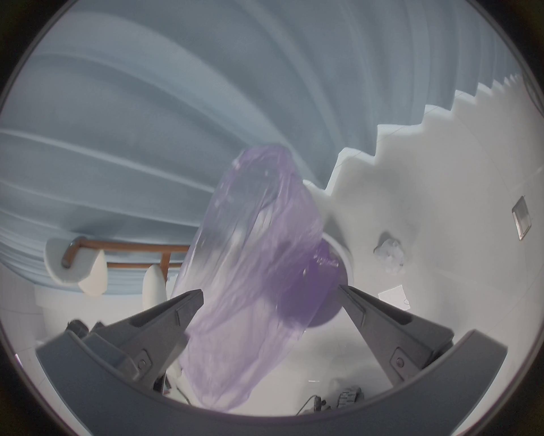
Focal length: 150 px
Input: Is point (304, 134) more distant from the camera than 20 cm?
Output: Yes
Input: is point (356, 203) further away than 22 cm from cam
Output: Yes
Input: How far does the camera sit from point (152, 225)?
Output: 43.4 cm
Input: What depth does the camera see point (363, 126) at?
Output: 30.1 cm
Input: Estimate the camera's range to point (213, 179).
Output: 33.0 cm
